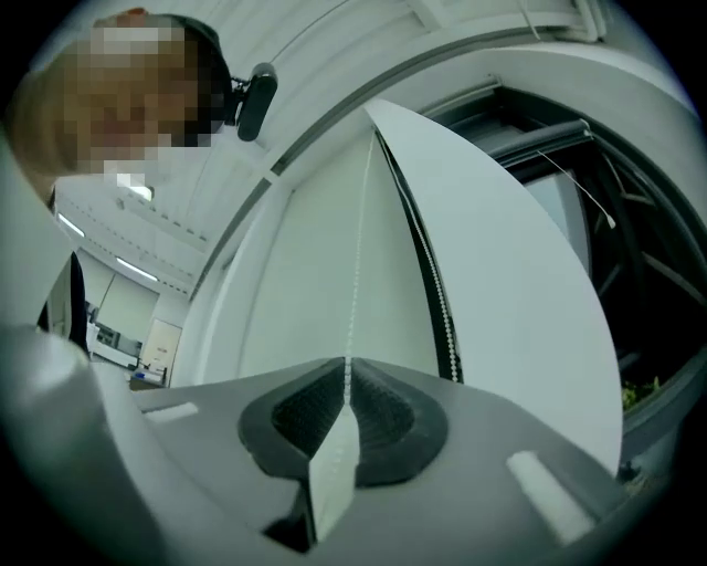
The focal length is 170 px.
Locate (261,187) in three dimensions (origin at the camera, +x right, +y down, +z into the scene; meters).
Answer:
(-0.765, -0.752, 1.183)

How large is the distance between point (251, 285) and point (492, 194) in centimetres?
81.9

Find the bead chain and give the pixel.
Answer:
(356,276)

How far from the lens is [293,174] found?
0.994 meters

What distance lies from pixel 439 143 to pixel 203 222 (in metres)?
2.492

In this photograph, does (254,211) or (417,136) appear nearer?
(417,136)

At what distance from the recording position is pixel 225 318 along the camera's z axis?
55.0 cm

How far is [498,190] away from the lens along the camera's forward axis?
0.309 ft

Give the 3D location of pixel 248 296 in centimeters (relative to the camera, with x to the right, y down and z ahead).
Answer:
(-46.1, 8.3, 65.6)

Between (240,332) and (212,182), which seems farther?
(212,182)

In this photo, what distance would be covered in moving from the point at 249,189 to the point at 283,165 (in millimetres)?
357

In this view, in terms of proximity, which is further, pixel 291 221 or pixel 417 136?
pixel 291 221

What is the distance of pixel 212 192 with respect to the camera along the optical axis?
4.203 ft

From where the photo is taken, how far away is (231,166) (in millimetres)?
1098

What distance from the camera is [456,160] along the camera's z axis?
0.133 m

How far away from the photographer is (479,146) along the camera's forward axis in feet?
1.911

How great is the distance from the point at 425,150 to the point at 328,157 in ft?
3.130

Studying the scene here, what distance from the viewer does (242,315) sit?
61.0 cm
